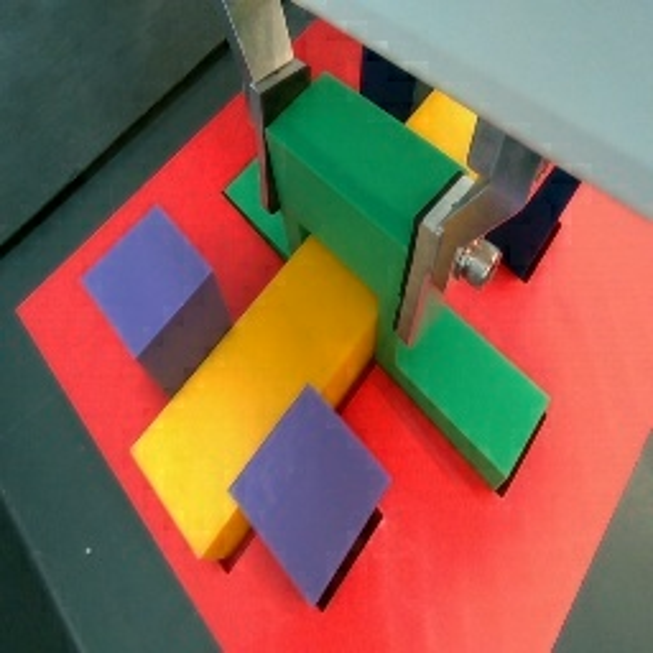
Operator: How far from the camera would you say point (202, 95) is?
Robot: 0.300 meters, roughly.
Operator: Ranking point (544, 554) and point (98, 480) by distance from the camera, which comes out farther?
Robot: Point (98, 480).
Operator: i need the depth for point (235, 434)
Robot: I'd estimate 0.132 meters.
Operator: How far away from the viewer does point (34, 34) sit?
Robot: It's roughly 0.248 meters from the lens.
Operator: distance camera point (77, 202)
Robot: I'd say 0.271 meters.
